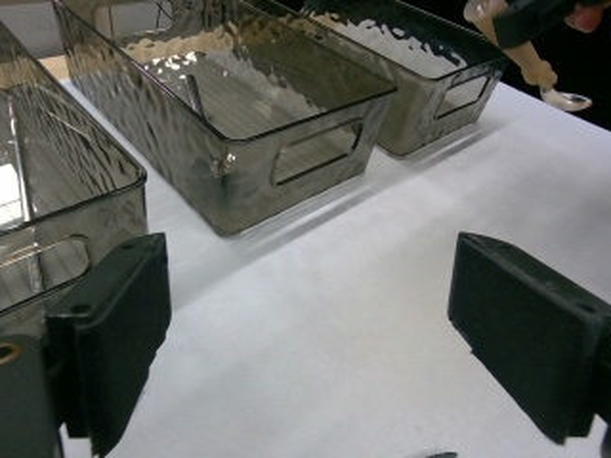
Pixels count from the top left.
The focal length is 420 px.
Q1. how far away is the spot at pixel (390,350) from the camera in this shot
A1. 0.236 m

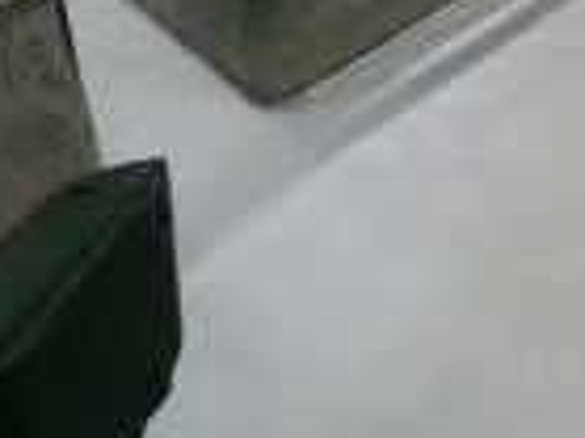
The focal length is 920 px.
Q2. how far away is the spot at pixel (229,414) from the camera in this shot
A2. 0.212 m

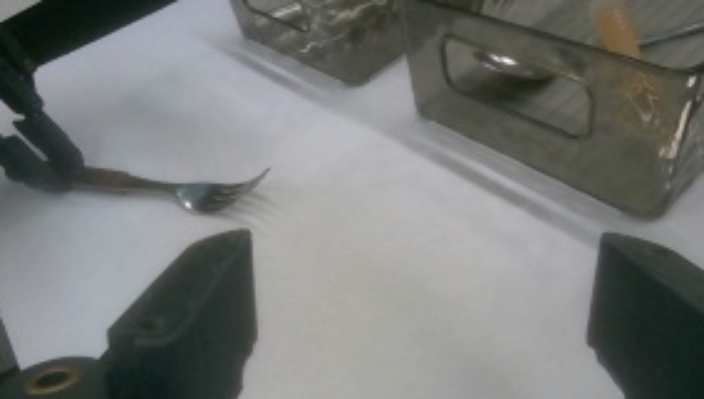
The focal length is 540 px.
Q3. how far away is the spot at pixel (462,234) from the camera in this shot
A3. 0.251 m

